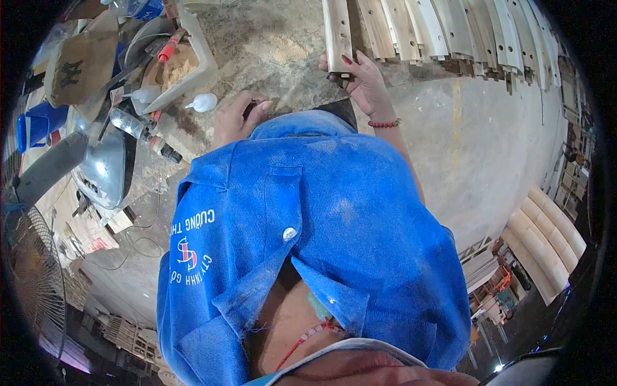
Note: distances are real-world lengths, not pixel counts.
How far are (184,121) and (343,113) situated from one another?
38.2 cm

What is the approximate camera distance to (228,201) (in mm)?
156

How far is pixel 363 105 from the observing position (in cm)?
31.7

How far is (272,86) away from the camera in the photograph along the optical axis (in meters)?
0.324

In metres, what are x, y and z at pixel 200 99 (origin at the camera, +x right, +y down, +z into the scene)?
(-0.173, -0.166, 0.271)

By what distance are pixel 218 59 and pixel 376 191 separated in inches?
14.28

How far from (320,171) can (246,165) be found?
6.5 centimetres

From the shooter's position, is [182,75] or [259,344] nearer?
[259,344]

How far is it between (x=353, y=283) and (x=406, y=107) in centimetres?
151.7

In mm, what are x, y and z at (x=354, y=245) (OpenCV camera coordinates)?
(39, 35, 143)

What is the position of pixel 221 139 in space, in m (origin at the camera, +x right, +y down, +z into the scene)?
(-0.143, -0.102, 0.312)

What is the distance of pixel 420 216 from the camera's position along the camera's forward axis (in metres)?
0.153

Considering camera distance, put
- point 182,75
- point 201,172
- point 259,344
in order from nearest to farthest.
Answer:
point 259,344 < point 201,172 < point 182,75

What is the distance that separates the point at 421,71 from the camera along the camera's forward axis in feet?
1.022

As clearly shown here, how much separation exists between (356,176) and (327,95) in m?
0.257

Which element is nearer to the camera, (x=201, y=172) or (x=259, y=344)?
(x=259, y=344)

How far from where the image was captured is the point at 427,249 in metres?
0.147

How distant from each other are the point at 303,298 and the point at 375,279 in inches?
2.31

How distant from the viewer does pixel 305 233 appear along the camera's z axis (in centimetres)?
14.7

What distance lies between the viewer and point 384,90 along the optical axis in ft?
0.921

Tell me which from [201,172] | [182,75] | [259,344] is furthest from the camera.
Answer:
[182,75]

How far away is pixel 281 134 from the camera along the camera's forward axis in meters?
0.270
